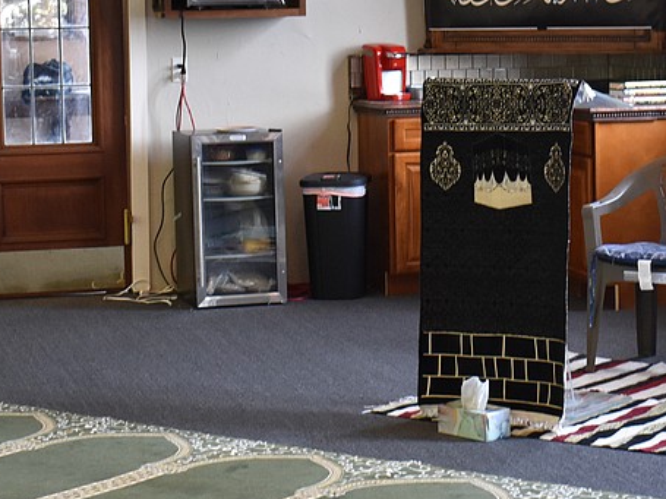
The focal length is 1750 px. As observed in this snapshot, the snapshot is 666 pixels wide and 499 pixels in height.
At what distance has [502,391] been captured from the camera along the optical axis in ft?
21.1

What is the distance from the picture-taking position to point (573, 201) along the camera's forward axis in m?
8.80

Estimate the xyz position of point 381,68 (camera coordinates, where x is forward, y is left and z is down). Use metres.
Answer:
(9.47, -0.26, -0.98)

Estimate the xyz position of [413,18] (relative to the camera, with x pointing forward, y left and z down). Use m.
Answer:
(9.73, -0.45, -1.29)

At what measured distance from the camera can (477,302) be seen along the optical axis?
21.2 feet

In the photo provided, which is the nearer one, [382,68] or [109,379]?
[109,379]

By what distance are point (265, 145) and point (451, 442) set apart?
3.41 meters

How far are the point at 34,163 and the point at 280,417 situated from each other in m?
3.60

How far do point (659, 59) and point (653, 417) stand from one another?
3.43m

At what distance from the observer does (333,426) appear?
6.55 metres

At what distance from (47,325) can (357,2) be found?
2484 millimetres

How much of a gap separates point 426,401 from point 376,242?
3.12 metres

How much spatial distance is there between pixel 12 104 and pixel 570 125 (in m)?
4.40

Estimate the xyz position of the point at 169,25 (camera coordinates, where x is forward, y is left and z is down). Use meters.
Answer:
(9.52, 0.88, -1.21)

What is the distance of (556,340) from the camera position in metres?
6.31

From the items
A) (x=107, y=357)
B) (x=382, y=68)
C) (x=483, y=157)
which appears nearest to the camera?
(x=483, y=157)

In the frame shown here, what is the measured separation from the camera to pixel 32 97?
9815mm

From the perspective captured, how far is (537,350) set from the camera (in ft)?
20.8

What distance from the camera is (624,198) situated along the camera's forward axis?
741cm

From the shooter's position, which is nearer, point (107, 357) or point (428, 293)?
point (428, 293)

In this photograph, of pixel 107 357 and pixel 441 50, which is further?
pixel 441 50

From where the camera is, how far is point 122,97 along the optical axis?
9772 millimetres

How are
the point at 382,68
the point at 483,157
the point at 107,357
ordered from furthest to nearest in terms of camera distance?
the point at 382,68, the point at 107,357, the point at 483,157
